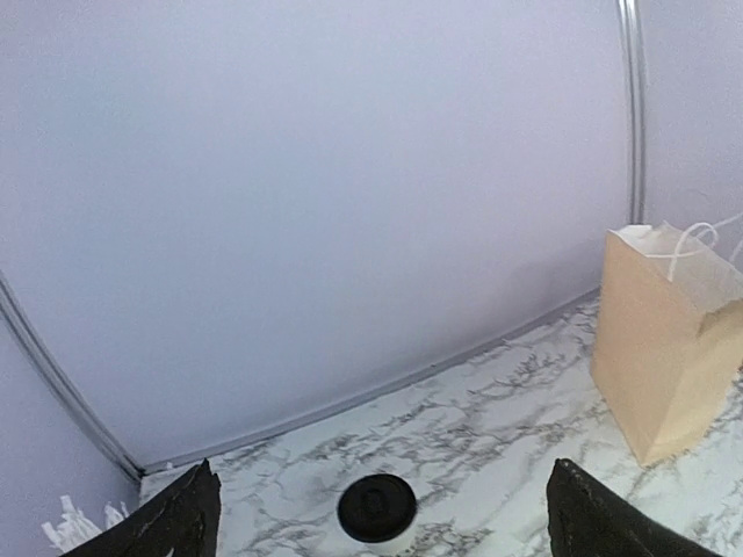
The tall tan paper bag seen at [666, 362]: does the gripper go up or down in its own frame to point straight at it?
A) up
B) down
B) down

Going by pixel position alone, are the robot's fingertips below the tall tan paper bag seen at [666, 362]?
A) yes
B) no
A) yes

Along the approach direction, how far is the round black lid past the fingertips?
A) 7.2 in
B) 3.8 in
A) 7.2 in

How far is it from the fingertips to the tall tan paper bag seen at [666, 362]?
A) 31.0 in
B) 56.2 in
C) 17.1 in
C) 17.1 in

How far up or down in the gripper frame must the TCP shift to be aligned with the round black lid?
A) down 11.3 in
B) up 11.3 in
A) down 11.3 in

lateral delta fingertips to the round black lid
left 0.1 in

